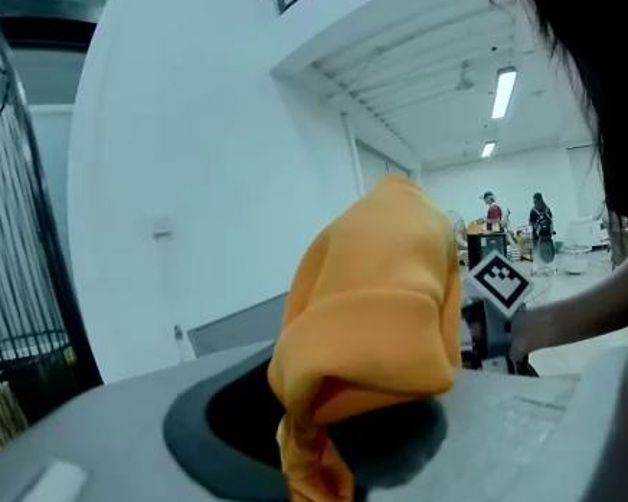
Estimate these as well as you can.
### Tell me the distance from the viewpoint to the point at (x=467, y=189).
about 457.8 centimetres

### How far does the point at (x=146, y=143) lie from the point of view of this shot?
about 70.1 centimetres

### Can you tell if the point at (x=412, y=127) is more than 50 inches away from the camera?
yes

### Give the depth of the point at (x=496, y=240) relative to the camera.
about 232.3 centimetres

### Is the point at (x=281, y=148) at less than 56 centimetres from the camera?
no

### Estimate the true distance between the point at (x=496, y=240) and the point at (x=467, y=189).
about 298.9 centimetres

